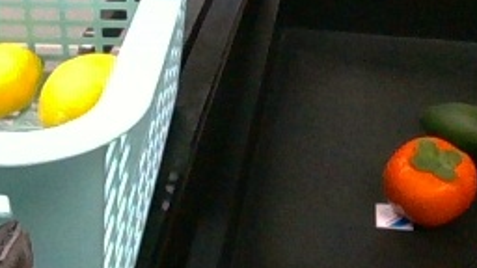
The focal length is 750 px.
Find the persimmon and give the pixel. It may not be in the frame, in which case answer 'can't see it'.
(427, 179)
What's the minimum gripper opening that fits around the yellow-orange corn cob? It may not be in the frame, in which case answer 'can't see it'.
can't see it
